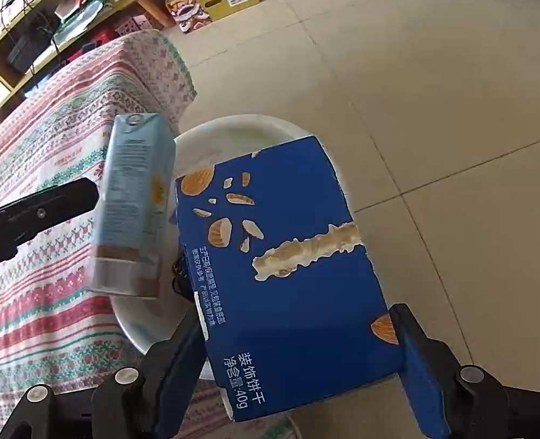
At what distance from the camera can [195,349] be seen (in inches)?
3.70

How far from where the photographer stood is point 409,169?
1.685 ft

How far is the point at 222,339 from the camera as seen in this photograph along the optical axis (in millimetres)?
95

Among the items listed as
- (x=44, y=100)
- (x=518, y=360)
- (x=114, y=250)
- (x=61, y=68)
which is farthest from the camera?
(x=61, y=68)

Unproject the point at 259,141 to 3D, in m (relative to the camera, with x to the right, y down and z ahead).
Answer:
(-0.009, -0.060, 0.251)

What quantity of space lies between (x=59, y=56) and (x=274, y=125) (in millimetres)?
1162

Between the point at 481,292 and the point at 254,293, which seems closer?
the point at 254,293

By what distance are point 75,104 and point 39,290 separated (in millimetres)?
236

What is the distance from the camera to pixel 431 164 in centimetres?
50.6

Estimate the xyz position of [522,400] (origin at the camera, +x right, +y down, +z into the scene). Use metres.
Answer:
(0.064, 0.047, 0.058)

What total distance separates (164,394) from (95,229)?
0.142 metres

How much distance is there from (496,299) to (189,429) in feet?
1.405

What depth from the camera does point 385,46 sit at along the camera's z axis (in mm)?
653

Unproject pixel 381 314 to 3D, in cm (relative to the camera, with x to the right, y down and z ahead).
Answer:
(3.4, 2.9, 9.4)

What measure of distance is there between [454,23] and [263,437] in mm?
920

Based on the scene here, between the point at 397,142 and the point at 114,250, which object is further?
the point at 397,142

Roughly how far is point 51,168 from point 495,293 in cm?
59.1

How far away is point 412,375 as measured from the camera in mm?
82

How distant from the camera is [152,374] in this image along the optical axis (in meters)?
0.076

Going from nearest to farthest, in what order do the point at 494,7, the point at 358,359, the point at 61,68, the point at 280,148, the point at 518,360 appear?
the point at 358,359 < the point at 280,148 < the point at 518,360 < the point at 494,7 < the point at 61,68

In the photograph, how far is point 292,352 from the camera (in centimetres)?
9.2

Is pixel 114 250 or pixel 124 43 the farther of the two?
pixel 124 43

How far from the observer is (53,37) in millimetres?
809
